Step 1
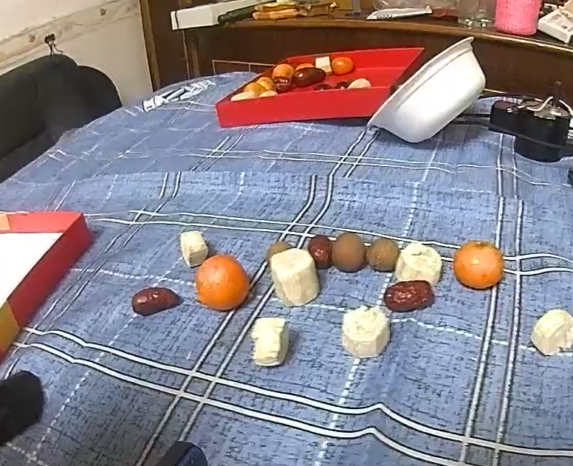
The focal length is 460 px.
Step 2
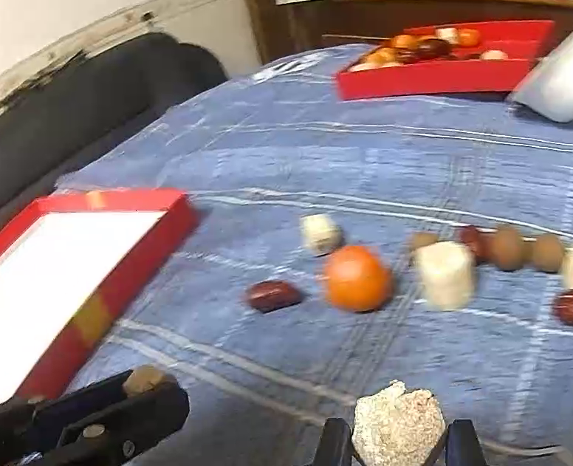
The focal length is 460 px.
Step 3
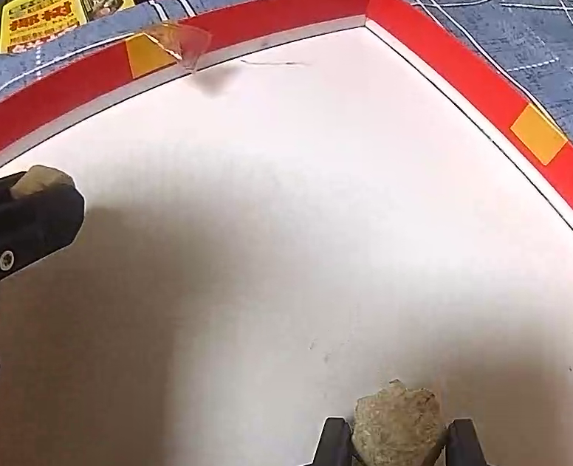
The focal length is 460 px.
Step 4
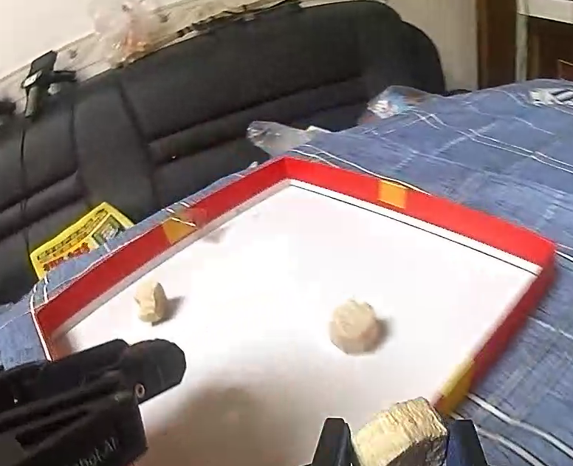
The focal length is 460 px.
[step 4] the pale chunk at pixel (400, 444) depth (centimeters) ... 9.5
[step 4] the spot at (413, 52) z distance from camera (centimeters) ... 126.7
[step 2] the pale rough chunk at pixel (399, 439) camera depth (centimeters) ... 10.3
